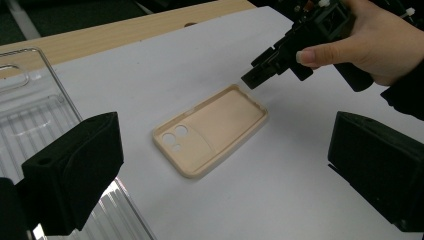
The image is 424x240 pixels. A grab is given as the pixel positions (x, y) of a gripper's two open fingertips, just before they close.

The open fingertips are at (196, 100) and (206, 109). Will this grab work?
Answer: Yes

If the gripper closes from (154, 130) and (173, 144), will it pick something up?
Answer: No

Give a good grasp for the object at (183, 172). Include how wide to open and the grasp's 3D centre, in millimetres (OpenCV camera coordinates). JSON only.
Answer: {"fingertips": [[193, 100], [205, 112]], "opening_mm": 28, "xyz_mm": [-18, -20, 324]}

